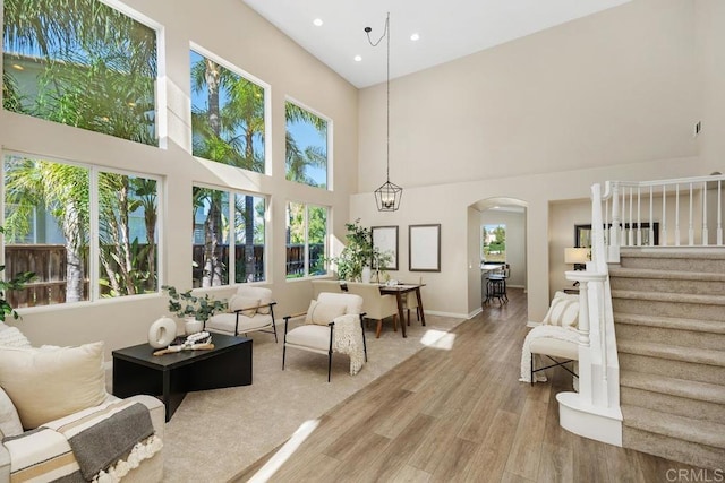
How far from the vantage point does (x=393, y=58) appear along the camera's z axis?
7664 millimetres

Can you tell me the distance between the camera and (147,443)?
6.18 ft

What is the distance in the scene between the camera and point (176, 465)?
2.25 meters

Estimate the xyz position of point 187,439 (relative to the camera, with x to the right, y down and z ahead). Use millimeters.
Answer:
(-1315, 1489, 2562)

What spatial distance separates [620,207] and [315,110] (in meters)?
6.26

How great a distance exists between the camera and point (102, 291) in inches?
170

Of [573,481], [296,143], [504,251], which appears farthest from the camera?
[504,251]

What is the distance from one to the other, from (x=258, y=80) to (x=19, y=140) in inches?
151

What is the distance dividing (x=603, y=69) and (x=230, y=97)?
6699mm

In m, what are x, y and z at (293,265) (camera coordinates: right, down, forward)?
(-1.45, 0.50, 7.20)

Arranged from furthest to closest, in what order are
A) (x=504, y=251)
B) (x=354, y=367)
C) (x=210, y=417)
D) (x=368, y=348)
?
1. (x=504, y=251)
2. (x=368, y=348)
3. (x=354, y=367)
4. (x=210, y=417)

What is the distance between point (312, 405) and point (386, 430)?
0.78m

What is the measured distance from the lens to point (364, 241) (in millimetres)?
6574

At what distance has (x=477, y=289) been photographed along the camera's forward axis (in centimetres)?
763

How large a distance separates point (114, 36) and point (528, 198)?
6932 mm

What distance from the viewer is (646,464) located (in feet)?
7.44

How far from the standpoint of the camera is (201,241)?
18.1 feet

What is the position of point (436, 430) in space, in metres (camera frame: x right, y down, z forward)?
(0.59, 1.49, 2.70)

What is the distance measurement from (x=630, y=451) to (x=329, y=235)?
21.6 feet

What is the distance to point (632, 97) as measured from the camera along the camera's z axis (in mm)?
5898

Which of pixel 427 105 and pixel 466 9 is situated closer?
pixel 466 9

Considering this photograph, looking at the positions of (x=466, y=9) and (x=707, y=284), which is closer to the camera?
(x=707, y=284)
